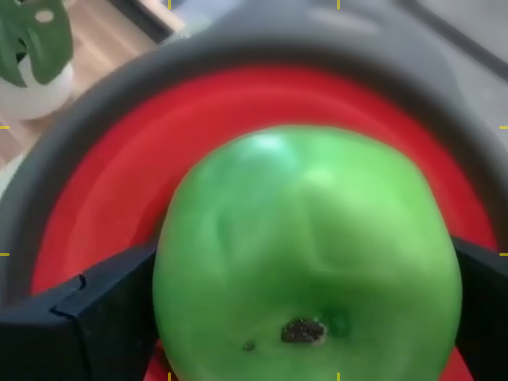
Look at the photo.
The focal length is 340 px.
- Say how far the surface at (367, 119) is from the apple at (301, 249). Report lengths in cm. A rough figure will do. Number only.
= 11
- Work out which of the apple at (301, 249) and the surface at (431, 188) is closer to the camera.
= apple at (301, 249)
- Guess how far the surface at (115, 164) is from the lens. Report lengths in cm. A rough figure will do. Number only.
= 16
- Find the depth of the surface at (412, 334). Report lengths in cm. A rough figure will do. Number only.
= 7
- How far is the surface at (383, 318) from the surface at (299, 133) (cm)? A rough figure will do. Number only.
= 4
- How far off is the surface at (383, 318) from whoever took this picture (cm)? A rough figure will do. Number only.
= 7
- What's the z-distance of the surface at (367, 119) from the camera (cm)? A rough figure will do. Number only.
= 16
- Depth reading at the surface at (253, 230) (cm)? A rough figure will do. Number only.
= 7
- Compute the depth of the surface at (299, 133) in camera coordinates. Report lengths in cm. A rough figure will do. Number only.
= 8
